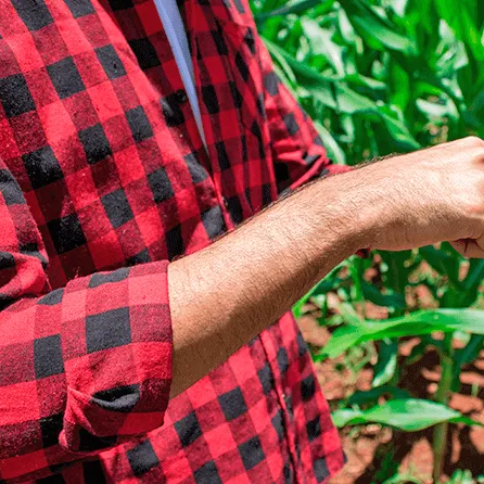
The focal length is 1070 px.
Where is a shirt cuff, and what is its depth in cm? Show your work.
Location: (116, 356)
Opposite edges: (99, 449), (129, 267)
Size in the image = sqrt((129 - 99)^2 + (449 - 267)^2) = 184 px
True size ≈ 12.9 cm
Depth = focal length * true size / size in the image = 1070 * 12.9 / 184 = 75.0 cm
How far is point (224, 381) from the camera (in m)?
0.964
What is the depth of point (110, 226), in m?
0.868
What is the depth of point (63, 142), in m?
0.832
